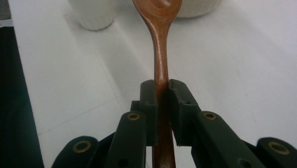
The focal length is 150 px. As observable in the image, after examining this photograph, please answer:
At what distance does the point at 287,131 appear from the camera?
0.193 metres

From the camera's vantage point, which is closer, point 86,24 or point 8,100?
point 86,24

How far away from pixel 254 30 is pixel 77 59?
0.298 metres

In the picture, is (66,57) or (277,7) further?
(277,7)

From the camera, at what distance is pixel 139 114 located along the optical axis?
0.235 ft

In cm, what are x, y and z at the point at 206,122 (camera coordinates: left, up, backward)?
(-2.5, -1.6, -6.5)

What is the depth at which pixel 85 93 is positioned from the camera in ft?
0.704

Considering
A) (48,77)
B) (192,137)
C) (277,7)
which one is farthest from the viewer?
(277,7)

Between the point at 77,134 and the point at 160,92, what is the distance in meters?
0.150

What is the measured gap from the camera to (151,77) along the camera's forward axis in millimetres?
224

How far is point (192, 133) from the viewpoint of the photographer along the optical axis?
0.075 meters

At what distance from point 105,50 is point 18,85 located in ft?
0.763

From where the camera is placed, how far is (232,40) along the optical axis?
0.251 metres

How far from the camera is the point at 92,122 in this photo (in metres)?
0.199

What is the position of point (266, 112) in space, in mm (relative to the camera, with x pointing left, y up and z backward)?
(-158, -39, -203)

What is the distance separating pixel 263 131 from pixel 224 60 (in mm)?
110

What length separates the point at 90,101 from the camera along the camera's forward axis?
0.210 m
